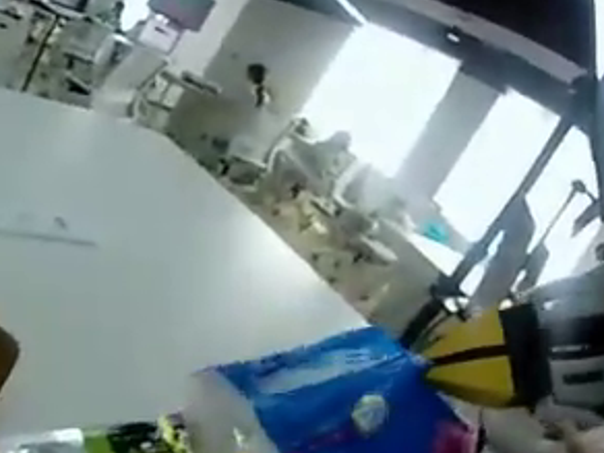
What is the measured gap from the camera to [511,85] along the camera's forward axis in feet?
14.828

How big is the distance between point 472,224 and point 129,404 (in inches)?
182.09

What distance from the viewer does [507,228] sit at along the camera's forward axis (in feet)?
2.773

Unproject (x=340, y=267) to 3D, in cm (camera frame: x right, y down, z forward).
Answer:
(32.9, 34.7, 372.5)

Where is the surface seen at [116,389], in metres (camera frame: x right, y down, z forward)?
(-0.138, 0.121, 0.290)

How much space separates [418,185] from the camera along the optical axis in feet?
15.905

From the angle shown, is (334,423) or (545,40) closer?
(334,423)

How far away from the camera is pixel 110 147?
783mm

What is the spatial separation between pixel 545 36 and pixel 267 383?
4.238 meters

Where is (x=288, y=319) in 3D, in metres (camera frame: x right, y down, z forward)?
(-0.017, 0.123, 0.571)

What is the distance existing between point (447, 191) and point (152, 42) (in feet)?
11.018

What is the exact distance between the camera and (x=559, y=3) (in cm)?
272.8

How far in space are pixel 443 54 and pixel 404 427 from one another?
5538 millimetres

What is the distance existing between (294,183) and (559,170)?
8.801 ft

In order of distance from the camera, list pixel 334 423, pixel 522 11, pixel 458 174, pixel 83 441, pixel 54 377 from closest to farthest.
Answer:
1. pixel 334 423
2. pixel 83 441
3. pixel 54 377
4. pixel 522 11
5. pixel 458 174

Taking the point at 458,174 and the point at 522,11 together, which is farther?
the point at 458,174

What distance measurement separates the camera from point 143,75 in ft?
7.780

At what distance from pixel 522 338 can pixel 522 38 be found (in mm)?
4316

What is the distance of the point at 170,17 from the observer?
131.96 inches

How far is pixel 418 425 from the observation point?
0.181 metres

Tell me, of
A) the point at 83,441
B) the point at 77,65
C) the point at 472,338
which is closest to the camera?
the point at 472,338

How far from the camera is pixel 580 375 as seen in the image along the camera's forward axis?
17.8 cm

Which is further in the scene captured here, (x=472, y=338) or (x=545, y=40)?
(x=545, y=40)
